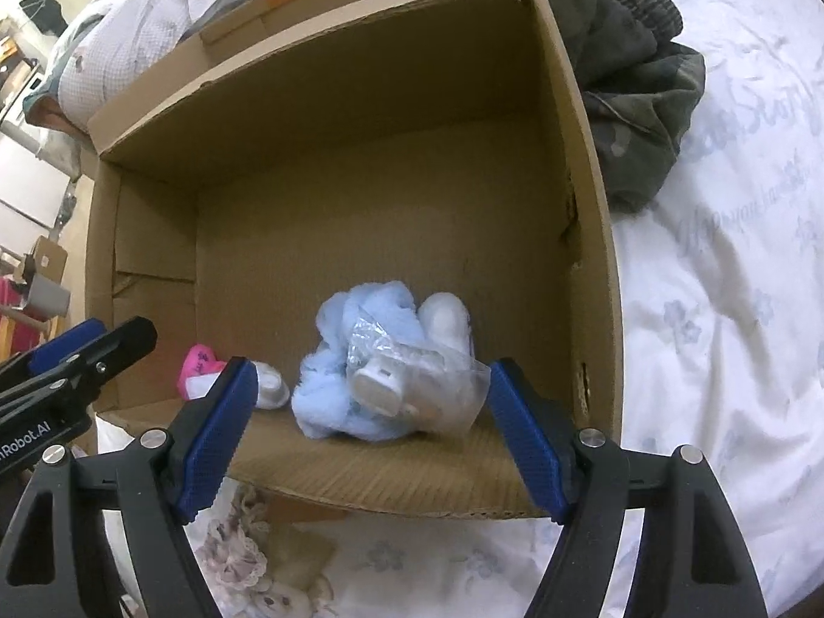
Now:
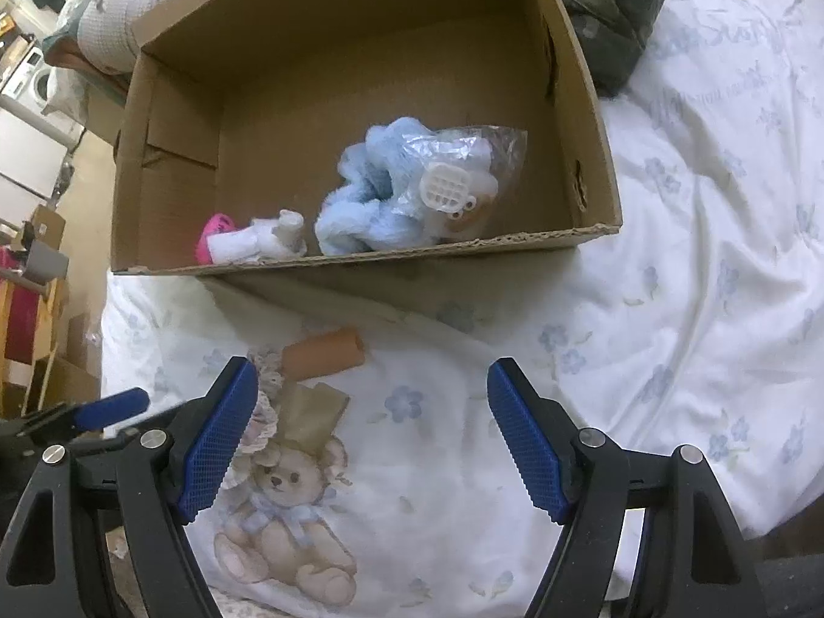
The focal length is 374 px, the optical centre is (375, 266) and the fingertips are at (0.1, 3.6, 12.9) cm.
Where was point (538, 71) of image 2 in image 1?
[553, 207]
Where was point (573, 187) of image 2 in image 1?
[578, 375]
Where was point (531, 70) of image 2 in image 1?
[545, 202]
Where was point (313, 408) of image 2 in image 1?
[302, 554]
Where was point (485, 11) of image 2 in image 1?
[493, 115]
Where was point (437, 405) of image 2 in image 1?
[417, 562]
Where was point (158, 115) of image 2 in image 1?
[125, 235]
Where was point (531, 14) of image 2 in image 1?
[551, 135]
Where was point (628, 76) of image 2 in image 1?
[656, 191]
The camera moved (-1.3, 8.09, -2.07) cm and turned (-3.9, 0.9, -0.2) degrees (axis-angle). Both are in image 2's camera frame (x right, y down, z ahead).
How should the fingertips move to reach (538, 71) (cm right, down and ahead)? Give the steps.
Same point in image 1: (553, 207)
Lens distortion: too large to triangulate
Estimated depth ~ 20.5 cm
Right of the camera ~ 10.7 cm
Down from the camera ~ -12.8 cm
Offset = (right, down, depth) - fingertips = (10.7, -12.8, 20.5) - (0.1, 3.6, 12.9) = (10.6, -16.4, 7.6) cm
Would the fingertips close on that exact spot? no
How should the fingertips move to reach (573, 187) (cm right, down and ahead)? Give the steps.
Same point in image 1: (578, 375)
Lens distortion: too large to triangulate
Estimated depth ~ 17.4 cm
Right of the camera ~ 10.4 cm
Down from the camera ~ -4.2 cm
Offset = (right, down, depth) - fingertips = (10.4, -4.2, 17.4) - (0.1, 3.6, 12.9) = (10.3, -7.8, 4.5) cm
Would the fingertips close on that exact spot? no
